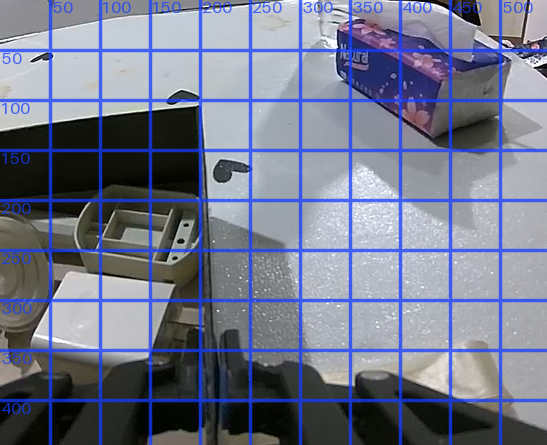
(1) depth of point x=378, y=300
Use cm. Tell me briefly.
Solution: Approximately 22.0 centimetres.
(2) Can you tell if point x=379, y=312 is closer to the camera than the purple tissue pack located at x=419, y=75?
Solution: Yes.
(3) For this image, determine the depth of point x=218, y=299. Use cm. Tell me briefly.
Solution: Depth: 22.0 centimetres.
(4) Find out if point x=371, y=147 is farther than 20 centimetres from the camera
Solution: Yes.
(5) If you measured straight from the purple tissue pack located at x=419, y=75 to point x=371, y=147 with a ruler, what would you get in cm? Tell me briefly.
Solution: approx 6.1 centimetres
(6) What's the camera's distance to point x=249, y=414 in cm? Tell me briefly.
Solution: About 9.0 centimetres from the camera.
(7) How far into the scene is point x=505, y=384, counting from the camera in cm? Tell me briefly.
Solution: 18.1 centimetres from the camera.
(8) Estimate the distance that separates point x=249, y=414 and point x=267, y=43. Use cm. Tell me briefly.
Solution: About 43.5 centimetres, straight-line.
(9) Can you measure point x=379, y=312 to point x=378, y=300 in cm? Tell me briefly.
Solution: Around 0.7 centimetres, point to point.
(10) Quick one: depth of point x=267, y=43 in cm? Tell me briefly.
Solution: Approximately 46.7 centimetres.
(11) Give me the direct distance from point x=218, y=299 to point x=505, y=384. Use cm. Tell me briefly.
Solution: 13.6 centimetres
